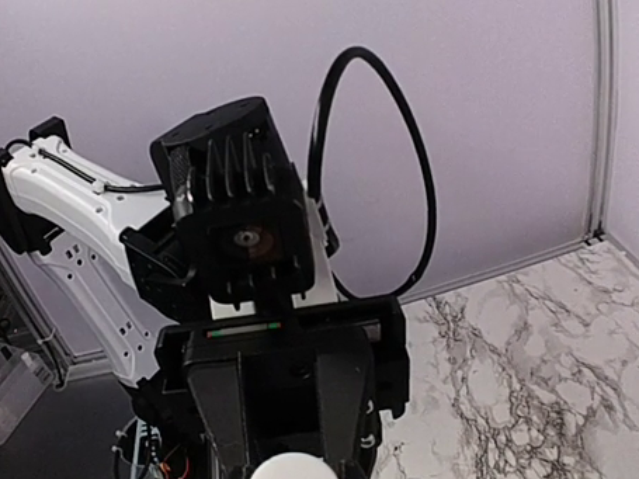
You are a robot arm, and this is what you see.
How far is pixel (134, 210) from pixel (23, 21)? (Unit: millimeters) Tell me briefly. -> Looks like 399 mm.
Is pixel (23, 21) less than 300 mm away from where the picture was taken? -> No
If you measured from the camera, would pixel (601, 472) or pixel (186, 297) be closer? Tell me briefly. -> It looks like pixel (186, 297) is nearer.
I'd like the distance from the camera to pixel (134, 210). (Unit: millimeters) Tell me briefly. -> I'd say 336 mm.
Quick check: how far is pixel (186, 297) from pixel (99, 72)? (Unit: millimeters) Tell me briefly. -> Around 430 mm.
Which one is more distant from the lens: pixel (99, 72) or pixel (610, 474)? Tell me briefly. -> pixel (99, 72)
